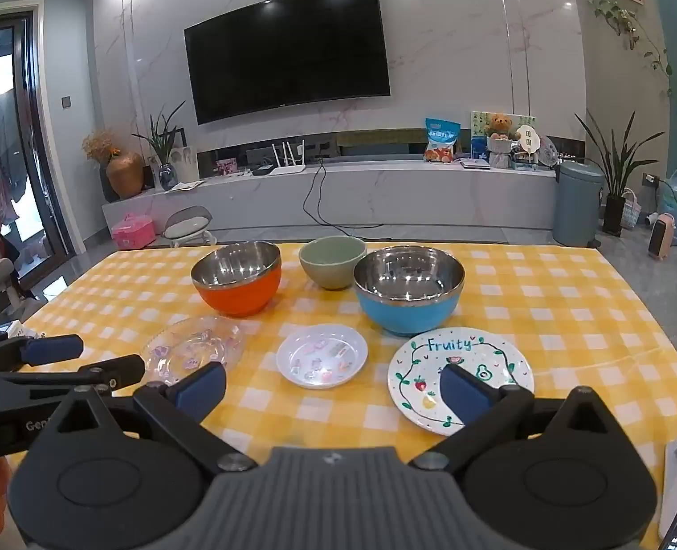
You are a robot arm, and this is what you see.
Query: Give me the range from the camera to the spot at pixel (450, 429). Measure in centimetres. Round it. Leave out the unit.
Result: 25
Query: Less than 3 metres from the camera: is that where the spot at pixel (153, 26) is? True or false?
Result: true
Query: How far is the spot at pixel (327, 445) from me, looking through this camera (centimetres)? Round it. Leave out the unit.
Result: 26
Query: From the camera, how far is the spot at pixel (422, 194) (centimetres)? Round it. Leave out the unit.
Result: 163
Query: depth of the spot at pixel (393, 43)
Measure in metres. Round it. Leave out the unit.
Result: 1.48
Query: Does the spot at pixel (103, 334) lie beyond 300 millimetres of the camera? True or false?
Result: true
